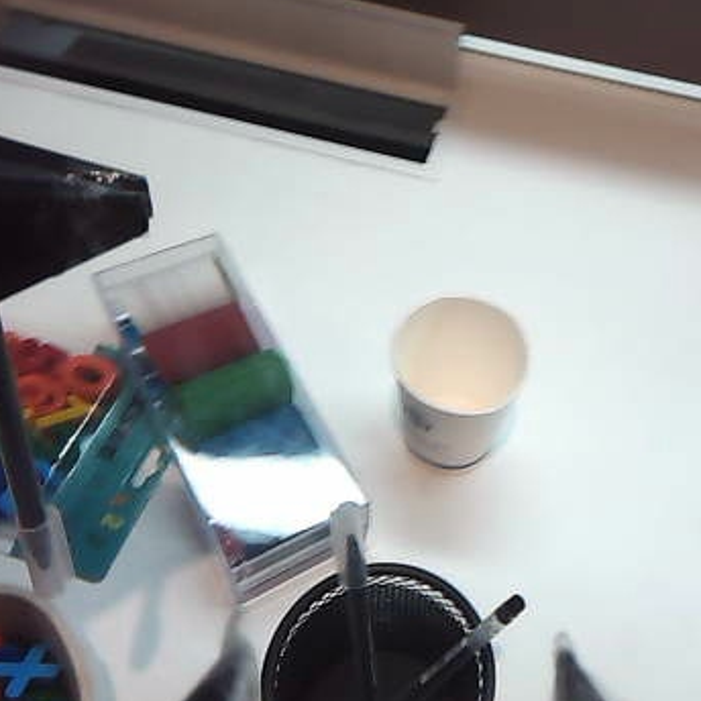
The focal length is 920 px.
- In the approach direction, what's the distance between the fingertips and the cup located at (459, 347)?
- 34.2 cm.
